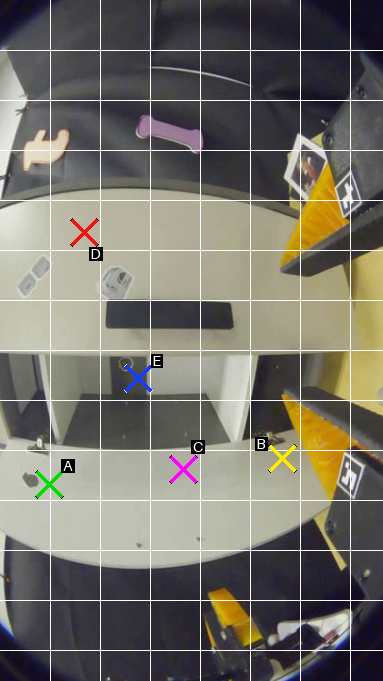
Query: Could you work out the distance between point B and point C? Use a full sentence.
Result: Between point B and point C, the distance is 242 mm.
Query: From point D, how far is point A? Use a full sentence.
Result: The estimated distance from point A to point D is 434 mm.
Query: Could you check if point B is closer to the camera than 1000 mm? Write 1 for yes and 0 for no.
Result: 1
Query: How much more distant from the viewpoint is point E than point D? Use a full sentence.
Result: Subtracting the depth of point D from that of point E gives 389 mm.
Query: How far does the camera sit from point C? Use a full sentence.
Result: Point C sits 436 mm from the camera.
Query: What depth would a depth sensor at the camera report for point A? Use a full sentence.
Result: Point A sits 326 mm from the camera.
